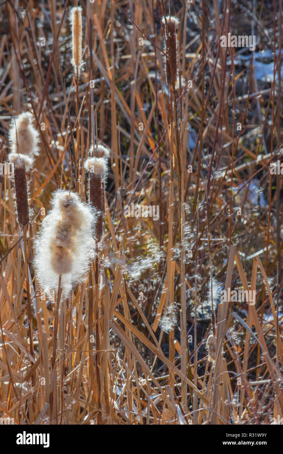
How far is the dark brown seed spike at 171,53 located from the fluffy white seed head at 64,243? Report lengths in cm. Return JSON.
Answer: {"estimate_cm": 45.3}
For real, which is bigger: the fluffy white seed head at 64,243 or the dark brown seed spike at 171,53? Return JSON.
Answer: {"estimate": "fluffy white seed head"}
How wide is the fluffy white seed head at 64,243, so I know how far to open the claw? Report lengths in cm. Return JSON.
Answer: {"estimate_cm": 9.0}
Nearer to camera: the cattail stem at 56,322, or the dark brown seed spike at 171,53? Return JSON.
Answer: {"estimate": "cattail stem"}
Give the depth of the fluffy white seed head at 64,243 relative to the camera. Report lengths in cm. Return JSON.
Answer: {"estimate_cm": 91.1}
